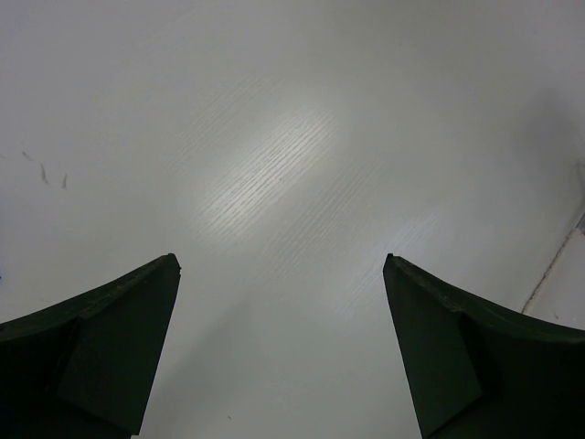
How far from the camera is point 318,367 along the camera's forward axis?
1.187 feet

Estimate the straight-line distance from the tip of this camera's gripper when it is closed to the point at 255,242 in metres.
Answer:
0.210

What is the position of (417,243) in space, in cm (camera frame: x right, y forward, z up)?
(13.9, 41.0, -2.7)

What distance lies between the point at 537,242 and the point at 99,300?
20.50 inches

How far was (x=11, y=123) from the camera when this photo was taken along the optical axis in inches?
12.00

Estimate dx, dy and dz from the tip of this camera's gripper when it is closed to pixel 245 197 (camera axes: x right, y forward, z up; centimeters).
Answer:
(-4.4, 20.9, 4.1)

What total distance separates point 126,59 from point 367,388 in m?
0.407

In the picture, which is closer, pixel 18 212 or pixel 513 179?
pixel 18 212

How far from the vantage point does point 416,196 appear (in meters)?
0.417

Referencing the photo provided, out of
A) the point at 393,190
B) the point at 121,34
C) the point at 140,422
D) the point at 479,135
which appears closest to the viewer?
the point at 140,422

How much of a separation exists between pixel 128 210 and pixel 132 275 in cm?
22.9

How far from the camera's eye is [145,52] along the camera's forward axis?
34.4cm

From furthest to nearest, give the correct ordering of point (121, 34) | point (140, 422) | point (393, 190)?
point (393, 190), point (121, 34), point (140, 422)

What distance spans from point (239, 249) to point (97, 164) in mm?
150

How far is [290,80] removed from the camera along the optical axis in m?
0.386

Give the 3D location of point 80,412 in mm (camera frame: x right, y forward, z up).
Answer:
(-50, 83, -45)

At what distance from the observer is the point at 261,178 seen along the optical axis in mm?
365

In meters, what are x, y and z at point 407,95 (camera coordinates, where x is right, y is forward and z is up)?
(0.134, 0.429, 0.150)

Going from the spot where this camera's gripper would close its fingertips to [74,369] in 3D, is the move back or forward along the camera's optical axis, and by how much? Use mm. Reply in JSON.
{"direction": "back", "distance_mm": 69}

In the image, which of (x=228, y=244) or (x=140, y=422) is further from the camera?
(x=228, y=244)

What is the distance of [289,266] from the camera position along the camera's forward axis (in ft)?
1.194

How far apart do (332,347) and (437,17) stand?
0.425 m

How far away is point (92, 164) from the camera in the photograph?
320mm

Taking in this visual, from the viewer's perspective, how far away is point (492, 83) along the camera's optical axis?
1.546 ft

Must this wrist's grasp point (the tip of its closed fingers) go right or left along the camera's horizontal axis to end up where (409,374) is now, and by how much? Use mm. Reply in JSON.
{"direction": "right", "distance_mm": 45}

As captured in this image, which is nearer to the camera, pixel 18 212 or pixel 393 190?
pixel 18 212
